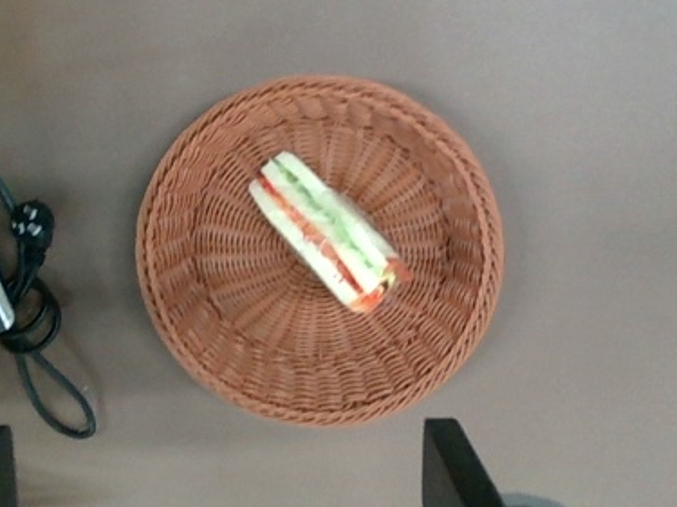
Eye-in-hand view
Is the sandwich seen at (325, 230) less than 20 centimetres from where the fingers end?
no
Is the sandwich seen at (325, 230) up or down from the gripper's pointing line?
down
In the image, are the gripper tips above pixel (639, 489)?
yes
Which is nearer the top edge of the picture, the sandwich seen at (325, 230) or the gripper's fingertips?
the sandwich seen at (325, 230)
